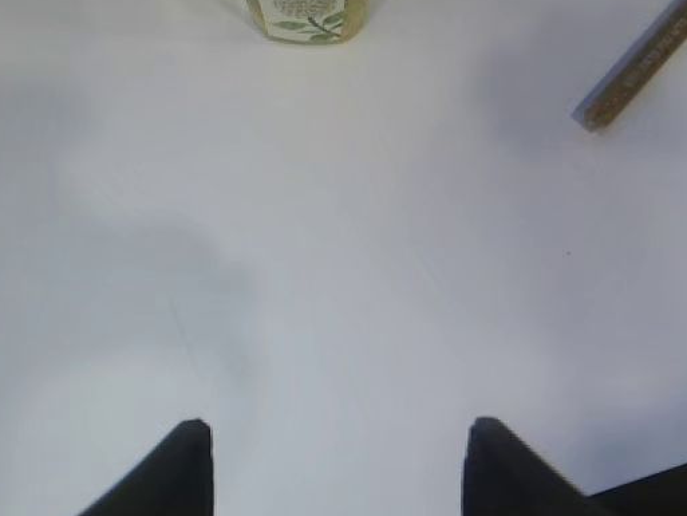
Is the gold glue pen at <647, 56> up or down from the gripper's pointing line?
You'd move up.

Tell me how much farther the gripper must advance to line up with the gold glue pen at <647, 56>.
Roughly 25.6 cm.

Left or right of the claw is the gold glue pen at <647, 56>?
Hmm, right.

